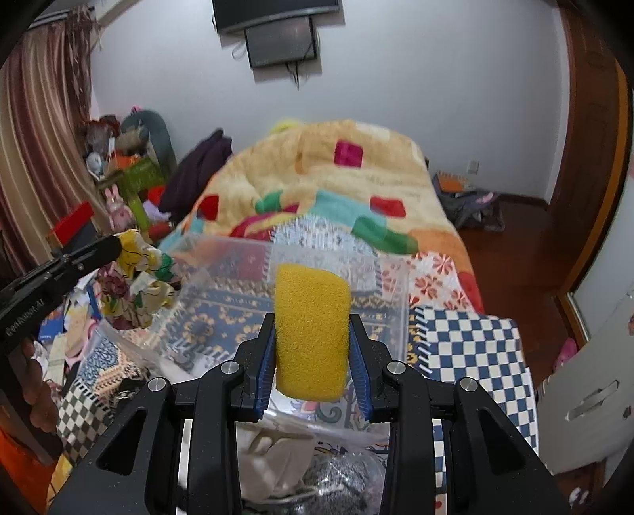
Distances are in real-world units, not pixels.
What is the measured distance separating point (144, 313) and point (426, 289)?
13.18 inches

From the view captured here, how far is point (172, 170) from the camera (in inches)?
62.51

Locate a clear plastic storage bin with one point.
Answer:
(390, 277)

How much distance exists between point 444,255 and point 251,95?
149.0cm

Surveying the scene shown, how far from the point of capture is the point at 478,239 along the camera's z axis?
117.9cm

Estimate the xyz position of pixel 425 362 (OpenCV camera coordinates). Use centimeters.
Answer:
(11.3, 9.7, 20.8)

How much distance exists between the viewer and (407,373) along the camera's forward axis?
0.234ft

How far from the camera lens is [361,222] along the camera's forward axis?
1.507ft

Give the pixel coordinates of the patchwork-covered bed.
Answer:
[472, 349]

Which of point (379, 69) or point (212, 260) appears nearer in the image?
point (212, 260)

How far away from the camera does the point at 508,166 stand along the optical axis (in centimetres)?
126.8

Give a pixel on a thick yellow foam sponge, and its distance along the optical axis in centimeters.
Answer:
(312, 332), 10.8 centimeters

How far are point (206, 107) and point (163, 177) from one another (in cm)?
60.3

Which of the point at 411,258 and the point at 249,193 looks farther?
the point at 249,193

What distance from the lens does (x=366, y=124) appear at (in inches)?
28.26

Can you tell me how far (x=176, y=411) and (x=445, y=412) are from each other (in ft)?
0.29

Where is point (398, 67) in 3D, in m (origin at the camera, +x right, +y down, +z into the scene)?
(0.517, -1.145, 1.022)

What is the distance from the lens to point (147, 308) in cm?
17.3

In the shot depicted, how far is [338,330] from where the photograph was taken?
0.11 metres
